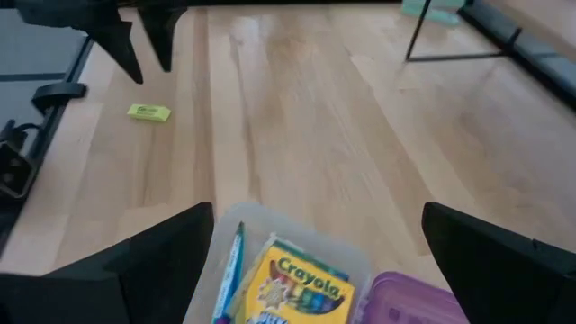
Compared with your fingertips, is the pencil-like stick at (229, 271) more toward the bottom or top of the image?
The pencil-like stick at (229, 271) is closer to the bottom edge than the fingertips.
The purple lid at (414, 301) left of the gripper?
no
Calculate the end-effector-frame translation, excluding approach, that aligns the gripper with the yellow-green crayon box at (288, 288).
Just 1.1 centimeters to the left and 10.1 centimeters down.
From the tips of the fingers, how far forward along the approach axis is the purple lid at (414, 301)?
Approx. 8.3 centimeters.
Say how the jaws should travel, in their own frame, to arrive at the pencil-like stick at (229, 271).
The hand-frame displacement from the fingertips to the pencil-like stick at (229, 271) is 6.1 centimeters to the left, 11.5 centimeters down and 10.0 centimeters forward.
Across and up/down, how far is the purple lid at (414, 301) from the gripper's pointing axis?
To line the gripper up with the purple lid at (414, 301) in its own frame, it should move 9.0 centimeters to the right and 13.0 centimeters down.
